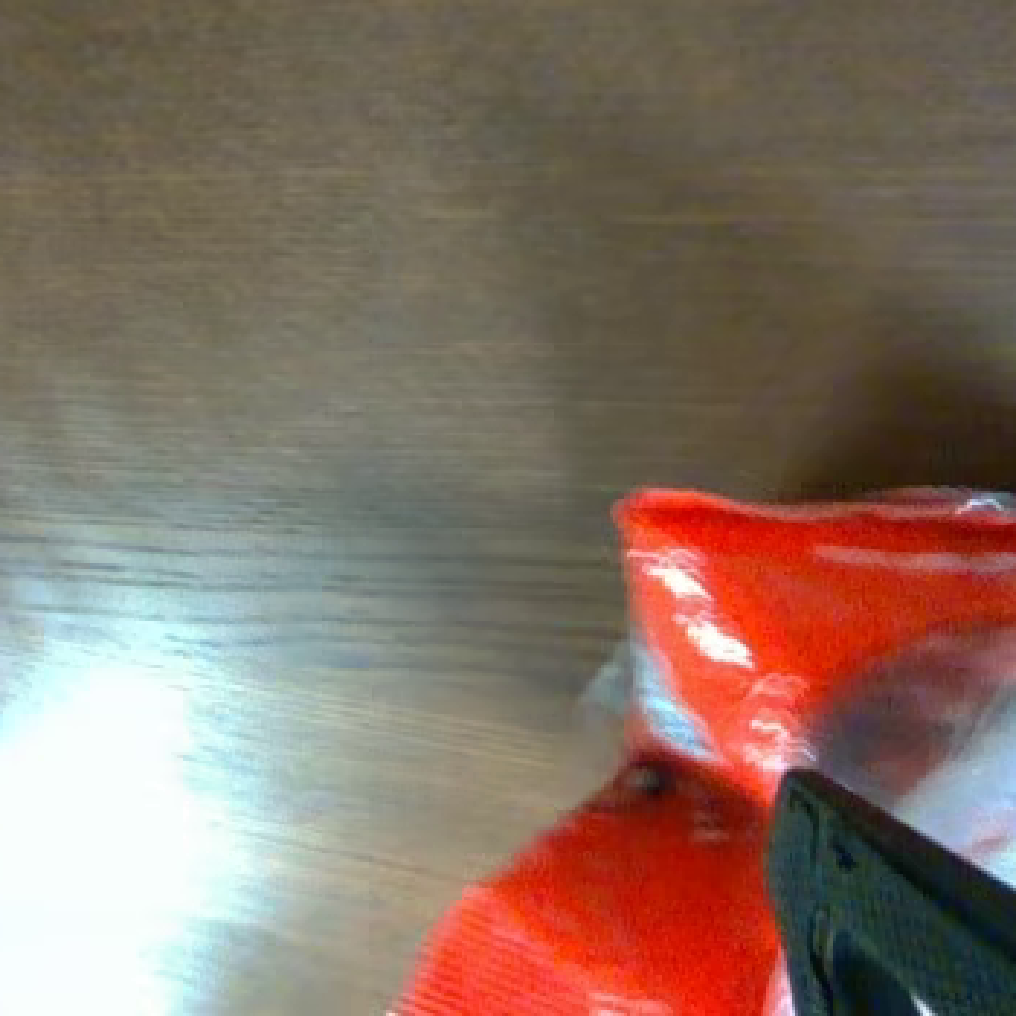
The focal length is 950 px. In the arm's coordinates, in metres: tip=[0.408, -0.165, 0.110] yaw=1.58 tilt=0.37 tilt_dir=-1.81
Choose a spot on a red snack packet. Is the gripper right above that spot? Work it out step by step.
Red snack packet: pixel (886, 642)
Spot straight below the gripper: (564, 471)
Error right in the picture ≈ 0.054 m
Error up in the picture ≈ 0.001 m
Picture right, in the arm's axes = (cos(yaw), sin(yaw)) = (cos(1.58), sin(1.58)) = (-0.009, 1.000)
Picture up, in the arm's axes = (-sin(yaw), cos(yaw)) = (-1.000, -0.009)
Move = error right * picture right + error up * picture up = 0.054 * (-0.009, 1.000) + 0.001 * (-1.000, -0.009) = (-0.001, 0.054) m
Target = tip + move = (0.408, -0.165) + (-0.001, 0.054) = (0.407, -0.111) m
Distance to move = sqrt((-0.001)^2 + 0.054^2) = 0.054 m
Lined up (within 0.02 m)? 0.054 >= 0.02, so no
